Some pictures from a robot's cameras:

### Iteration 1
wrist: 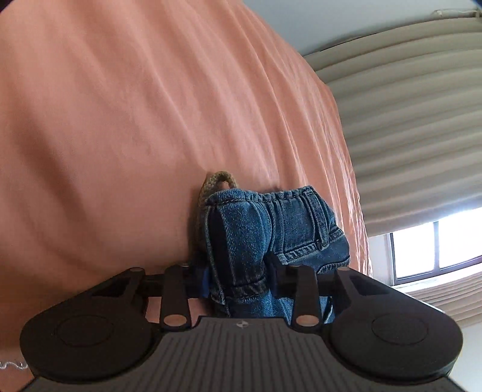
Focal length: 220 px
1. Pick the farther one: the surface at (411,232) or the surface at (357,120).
the surface at (411,232)

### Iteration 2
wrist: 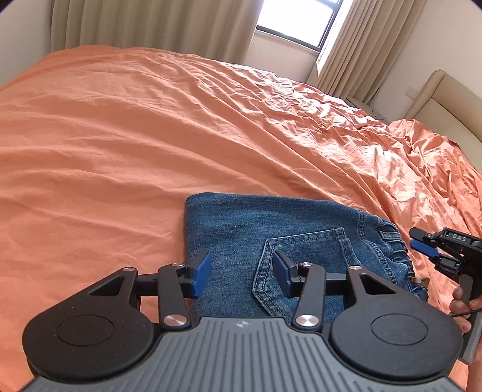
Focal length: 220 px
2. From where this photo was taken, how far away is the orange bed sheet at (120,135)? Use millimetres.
305 millimetres
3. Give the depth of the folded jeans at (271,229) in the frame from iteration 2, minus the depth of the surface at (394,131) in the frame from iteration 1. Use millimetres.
-891 millimetres
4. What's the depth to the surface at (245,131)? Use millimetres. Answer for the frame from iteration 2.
434 millimetres
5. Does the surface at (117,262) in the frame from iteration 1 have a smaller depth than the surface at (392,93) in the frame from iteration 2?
yep
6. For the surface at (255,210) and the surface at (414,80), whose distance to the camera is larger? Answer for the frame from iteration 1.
the surface at (414,80)
